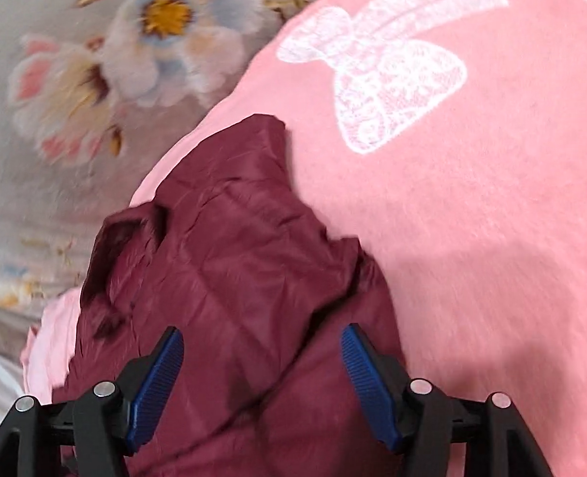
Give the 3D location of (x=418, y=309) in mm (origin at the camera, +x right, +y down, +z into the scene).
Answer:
(55, 30, 119)

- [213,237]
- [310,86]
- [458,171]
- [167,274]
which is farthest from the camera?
[310,86]

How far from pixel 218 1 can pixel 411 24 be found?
0.239 m

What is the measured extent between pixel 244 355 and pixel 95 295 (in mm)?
365

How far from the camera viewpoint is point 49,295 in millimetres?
550

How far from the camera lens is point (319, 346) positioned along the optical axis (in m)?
0.132

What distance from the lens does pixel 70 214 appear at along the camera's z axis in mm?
413

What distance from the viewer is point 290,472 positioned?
0.108 metres

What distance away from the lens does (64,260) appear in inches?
19.47

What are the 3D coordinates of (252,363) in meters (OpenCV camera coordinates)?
(-0.020, 0.063, 0.141)

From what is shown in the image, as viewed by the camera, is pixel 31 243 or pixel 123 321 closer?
pixel 123 321

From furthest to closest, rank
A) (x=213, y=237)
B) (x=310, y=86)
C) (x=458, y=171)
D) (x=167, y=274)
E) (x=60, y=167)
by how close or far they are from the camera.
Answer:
(x=60, y=167)
(x=310, y=86)
(x=167, y=274)
(x=213, y=237)
(x=458, y=171)

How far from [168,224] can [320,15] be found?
321 millimetres

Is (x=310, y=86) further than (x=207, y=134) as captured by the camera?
No

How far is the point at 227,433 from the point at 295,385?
0.172 ft

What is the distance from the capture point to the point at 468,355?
0.095 meters

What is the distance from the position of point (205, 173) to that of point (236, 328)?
0.151 meters

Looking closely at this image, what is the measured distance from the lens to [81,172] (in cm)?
36.7

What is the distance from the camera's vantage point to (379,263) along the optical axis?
0.466 feet

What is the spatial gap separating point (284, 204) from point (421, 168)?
3.10 inches

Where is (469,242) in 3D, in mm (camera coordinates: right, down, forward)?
(77, 1, 114)

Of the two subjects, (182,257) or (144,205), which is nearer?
(182,257)

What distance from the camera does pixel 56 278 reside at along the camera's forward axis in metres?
0.527
